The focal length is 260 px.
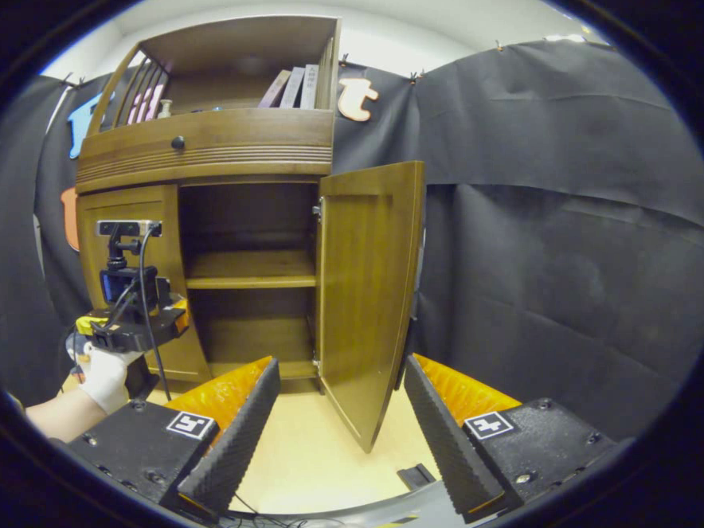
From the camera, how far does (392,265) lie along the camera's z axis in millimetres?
230

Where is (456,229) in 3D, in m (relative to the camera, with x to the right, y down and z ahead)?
(0.418, -0.153, 0.938)

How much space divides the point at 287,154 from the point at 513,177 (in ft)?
2.212

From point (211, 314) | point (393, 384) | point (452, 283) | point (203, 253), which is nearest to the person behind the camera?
point (393, 384)

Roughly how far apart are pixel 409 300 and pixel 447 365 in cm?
97.0

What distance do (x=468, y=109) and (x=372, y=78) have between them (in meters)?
0.542

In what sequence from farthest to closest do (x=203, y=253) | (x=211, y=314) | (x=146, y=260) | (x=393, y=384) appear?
(x=211, y=314)
(x=203, y=253)
(x=146, y=260)
(x=393, y=384)

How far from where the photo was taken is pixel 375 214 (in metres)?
0.256

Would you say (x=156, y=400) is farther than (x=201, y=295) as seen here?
No

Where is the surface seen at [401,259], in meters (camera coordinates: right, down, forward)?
(0.043, -0.005, 0.213)

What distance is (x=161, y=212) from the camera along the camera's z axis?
0.362 m

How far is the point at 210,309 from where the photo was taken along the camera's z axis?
81.3cm

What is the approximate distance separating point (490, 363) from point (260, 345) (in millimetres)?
793

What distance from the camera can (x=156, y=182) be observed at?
1.126ft

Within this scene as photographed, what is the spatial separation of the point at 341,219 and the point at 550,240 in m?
0.618

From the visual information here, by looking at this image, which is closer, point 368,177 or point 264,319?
point 368,177

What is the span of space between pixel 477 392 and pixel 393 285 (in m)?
0.144

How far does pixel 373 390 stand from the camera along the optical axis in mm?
292

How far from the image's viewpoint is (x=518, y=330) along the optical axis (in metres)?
0.659

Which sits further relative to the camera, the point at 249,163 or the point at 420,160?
the point at 420,160

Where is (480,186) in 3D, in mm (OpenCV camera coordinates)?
(463, -311, 785)

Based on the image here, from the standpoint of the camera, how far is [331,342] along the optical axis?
0.464m

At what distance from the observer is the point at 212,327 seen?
762mm
